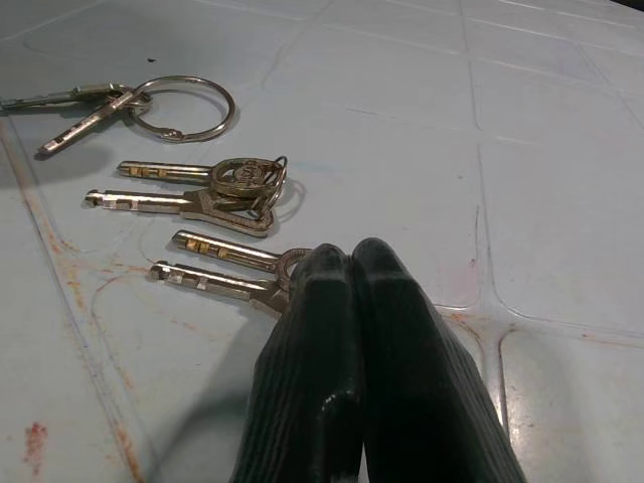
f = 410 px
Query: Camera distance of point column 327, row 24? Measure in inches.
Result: 10.2
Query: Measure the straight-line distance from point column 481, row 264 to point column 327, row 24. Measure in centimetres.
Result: 19.7
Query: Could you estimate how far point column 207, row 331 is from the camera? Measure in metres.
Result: 0.107
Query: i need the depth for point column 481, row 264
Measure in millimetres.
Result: 133
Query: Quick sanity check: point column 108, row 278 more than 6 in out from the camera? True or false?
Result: false
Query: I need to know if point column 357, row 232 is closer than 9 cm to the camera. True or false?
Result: false
